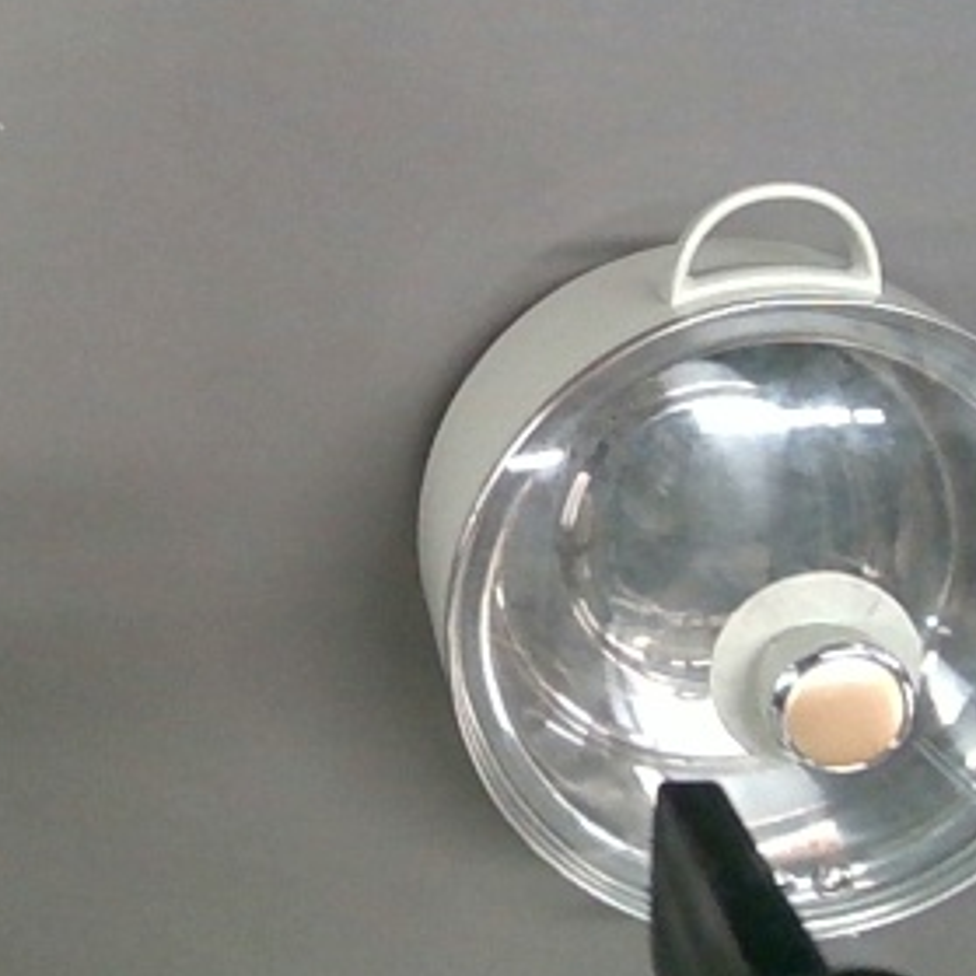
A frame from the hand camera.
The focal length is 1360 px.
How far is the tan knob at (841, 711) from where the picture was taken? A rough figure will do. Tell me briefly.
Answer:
The range from the camera to the tan knob at (841, 711) is 42 centimeters.
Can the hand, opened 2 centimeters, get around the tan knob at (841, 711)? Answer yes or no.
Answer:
No.
